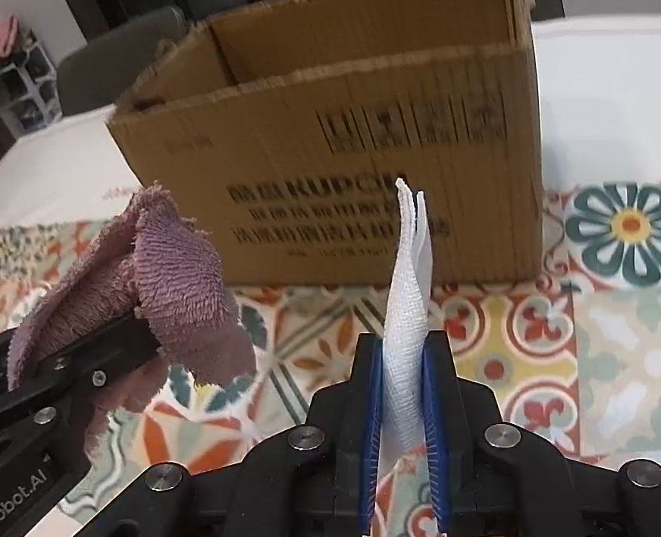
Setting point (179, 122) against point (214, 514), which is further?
point (179, 122)

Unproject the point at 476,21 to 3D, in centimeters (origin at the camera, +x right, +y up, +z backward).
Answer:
(9.3, 16.4, -26.8)

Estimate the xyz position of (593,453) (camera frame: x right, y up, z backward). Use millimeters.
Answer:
(121, -93, -186)

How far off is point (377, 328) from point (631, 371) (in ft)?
0.48

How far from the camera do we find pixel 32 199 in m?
0.62

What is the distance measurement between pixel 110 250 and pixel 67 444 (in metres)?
0.07

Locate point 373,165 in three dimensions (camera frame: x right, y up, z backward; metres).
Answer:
(0.019, 0.047, -0.212)

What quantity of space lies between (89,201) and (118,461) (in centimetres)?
36.0

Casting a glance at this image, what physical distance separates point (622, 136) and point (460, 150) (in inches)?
8.23

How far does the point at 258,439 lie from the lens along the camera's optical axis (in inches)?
10.11

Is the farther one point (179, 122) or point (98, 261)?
point (179, 122)

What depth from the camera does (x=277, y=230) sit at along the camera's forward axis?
27.0cm

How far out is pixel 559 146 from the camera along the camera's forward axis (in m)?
0.32

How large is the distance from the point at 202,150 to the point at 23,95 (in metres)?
2.06

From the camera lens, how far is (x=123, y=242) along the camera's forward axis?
151mm

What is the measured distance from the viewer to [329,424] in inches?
3.55

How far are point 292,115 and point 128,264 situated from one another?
9.9cm

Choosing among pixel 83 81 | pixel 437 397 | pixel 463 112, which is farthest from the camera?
pixel 83 81

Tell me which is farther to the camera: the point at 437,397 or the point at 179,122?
the point at 179,122

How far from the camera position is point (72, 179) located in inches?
23.41

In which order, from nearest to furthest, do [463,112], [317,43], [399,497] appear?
[463,112], [399,497], [317,43]

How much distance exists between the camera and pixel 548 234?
274 millimetres

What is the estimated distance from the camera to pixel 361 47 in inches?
12.13
